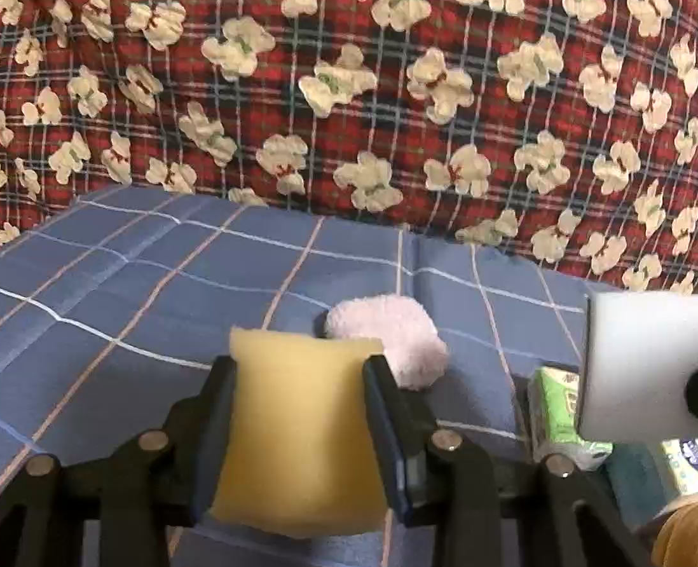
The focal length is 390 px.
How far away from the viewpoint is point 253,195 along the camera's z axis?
0.449 m

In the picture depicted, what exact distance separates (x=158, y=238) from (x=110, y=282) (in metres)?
0.085

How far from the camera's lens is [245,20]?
31.5 cm

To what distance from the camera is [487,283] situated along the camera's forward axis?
375 mm

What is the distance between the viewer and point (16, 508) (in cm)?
4.4

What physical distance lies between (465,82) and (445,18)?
0.224 feet

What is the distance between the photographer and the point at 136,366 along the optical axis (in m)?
0.199

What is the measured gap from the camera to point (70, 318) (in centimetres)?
21.5

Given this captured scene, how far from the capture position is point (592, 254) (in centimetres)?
44.9

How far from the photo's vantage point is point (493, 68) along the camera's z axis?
1.075 ft

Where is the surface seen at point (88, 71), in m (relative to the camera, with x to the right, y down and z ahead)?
(-0.332, -0.278, 0.365)

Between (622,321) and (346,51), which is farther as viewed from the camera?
(346,51)

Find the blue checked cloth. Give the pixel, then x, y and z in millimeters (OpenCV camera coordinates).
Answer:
(58,342), at (-181, 40, 193)

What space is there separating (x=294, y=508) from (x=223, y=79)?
1.284 ft

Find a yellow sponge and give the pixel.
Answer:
[299,438]

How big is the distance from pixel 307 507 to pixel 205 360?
5.69 inches

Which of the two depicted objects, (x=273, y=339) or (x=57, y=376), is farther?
(x=57, y=376)

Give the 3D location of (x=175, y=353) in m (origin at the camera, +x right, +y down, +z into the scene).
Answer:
(-0.105, 0.043, 0.217)

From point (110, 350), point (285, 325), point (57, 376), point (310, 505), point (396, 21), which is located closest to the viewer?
point (310, 505)

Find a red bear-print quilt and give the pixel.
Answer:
(376,25)
